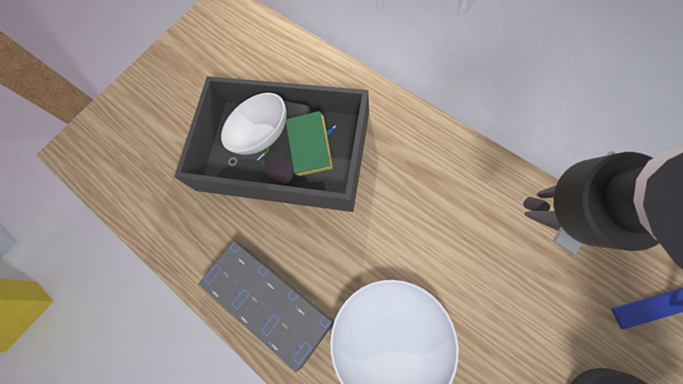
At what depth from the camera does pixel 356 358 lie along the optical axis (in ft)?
1.790

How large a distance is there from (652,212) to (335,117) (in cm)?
53.3

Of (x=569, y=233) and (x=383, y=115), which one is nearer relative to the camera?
(x=569, y=233)

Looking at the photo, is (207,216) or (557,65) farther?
(557,65)

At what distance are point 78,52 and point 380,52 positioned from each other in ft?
5.052

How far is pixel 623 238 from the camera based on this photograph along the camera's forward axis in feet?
0.962

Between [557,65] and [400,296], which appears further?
[557,65]

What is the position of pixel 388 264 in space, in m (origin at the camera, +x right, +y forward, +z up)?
(0.078, 0.595, -0.121)

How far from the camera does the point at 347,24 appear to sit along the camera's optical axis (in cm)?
171.9

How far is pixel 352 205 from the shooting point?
601mm

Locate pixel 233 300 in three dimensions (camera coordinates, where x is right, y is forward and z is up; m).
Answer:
(-0.168, 0.558, -0.169)

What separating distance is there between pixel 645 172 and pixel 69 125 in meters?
0.934

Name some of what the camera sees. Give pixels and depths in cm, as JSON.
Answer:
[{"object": "bowl", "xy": [393, 337], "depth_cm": 55.6}, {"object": "plug", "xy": [535, 204], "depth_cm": 42.6}, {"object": "box", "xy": [267, 305], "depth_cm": 55.1}]

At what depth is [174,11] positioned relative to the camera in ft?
6.086

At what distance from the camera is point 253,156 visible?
680mm

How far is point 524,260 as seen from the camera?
0.576 metres

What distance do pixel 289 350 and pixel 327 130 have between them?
1.244 ft

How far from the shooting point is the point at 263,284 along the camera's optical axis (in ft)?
1.842
